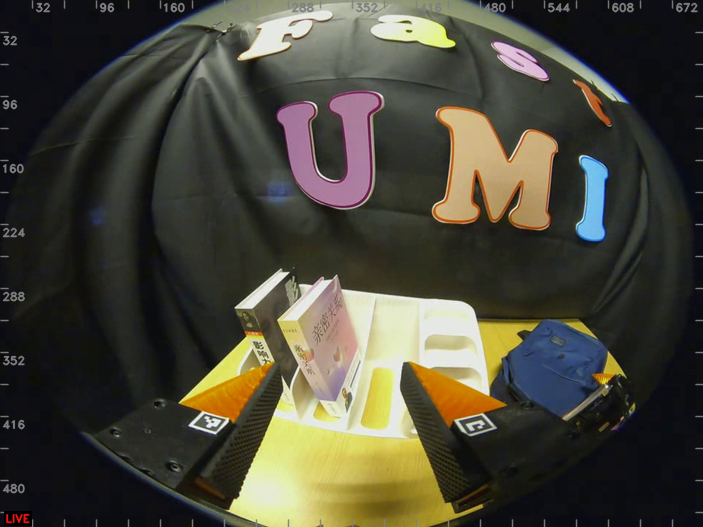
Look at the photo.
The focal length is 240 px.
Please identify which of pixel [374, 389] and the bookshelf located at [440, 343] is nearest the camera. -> bookshelf located at [440, 343]
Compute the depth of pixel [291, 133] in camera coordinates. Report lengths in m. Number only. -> 0.459
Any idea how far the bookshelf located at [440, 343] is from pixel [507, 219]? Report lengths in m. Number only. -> 0.367
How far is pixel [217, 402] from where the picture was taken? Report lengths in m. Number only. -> 0.078
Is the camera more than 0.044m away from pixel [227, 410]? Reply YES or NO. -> YES
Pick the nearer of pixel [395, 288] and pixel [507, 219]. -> pixel [507, 219]
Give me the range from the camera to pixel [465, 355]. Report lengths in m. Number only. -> 0.291
